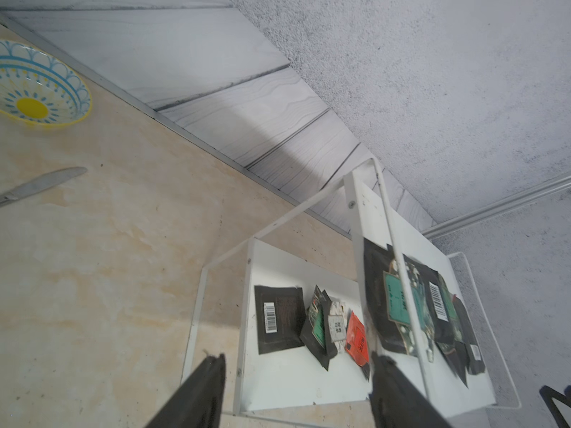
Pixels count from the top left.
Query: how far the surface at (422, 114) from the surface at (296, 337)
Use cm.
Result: 50.5
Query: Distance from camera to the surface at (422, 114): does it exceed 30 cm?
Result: yes
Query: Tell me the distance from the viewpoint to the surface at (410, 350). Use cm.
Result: 17.3
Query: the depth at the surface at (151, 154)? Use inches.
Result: 18.4
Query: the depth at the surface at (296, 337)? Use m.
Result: 0.324
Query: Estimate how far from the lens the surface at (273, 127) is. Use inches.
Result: 20.8
